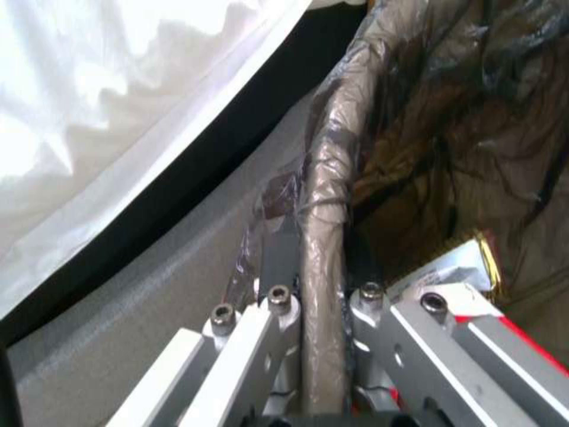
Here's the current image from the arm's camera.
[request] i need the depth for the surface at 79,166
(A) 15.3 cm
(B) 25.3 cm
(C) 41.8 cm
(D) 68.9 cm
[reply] B
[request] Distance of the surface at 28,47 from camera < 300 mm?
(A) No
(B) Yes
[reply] B
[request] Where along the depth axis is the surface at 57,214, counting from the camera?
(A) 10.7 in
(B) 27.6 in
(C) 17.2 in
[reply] A
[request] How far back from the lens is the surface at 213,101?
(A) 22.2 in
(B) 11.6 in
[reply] B
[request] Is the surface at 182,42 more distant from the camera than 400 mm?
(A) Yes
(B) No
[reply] B
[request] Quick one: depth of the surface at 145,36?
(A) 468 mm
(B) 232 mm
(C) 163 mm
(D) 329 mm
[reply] B
